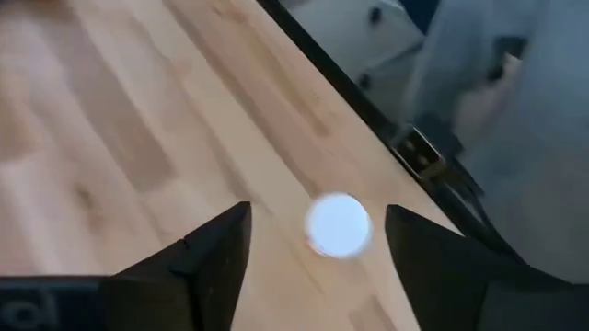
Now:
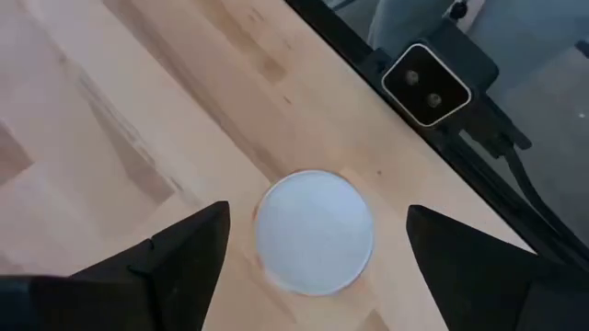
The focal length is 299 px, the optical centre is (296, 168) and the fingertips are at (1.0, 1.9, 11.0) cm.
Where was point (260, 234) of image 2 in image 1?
[309, 223]
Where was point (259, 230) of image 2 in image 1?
[309, 223]
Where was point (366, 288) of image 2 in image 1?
[361, 265]
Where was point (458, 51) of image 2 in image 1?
[436, 131]
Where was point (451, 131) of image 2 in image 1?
[438, 182]
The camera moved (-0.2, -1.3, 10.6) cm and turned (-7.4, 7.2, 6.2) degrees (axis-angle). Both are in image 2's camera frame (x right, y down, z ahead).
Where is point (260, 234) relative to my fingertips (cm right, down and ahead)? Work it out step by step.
Match in image 1: (309, 223)
Lens distortion: small
Without the rotation = (309, 223) rotated by (7.4, -7.2, -6.2) degrees = (275, 184)
Shift in y = 184 - 234 = -50 px
Pixels from centre = 184 - 168 = 16 px
Depth = (focal length * move down - pixels from centre * move ahead) / shift = (299 * (-1.3) - 16 * 10.6) / (-50) = (-388.7 - 169.6) / (-50) = -558.3 / (-50) = 11.2 cm
Right of the camera = (x - centre x) * depth / focal length = (260 - 296) * 11.2 / 299 = -1.3 cm
Down from the camera = (y - centre y) * depth / focal length = (234 - 168) * 11.2 / 299 = 2.5 cm
From the fingertips = (right, down, depth) - fingertips = (-1.3, 2.5, 11.2) - (1.0, 1.9, 11.0) = (-2.3, 0.6, 0.2) cm
Between the fingers? maybe
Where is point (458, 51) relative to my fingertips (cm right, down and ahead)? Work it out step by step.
Match in image 1: (436, 131)
Lens distortion: small
Without the rotation = (436, 131) rotated by (7.4, -7.2, -6.2) degrees = (389, 81)
Shift in x = 389 - 458 = -69 px
Pixels from centre = 389 - 296 = 93 px
Depth = (focal length * move right - pixels from centre * move ahead) / shift = (299 * (-0.2) - 93 * 10.6) / (-69) = (-59.8 - 985.8) / (-69) = -1045.6 / (-69) = 15.2 cm
Right of the camera = (x - centre x) * depth / focal length = (458 - 296) * 15.2 / 299 = 8.2 cm
Down from the camera = (y - centre y) * depth / focal length = (51 - 168) * 15.2 / 299 = -5.9 cm
From the fingertips = (right, down, depth) - fingertips = (8.2, -5.9, 15.2) - (1.0, 1.9, 11.0) = (7.2, -7.8, 4.2) cm
Between the fingers? no
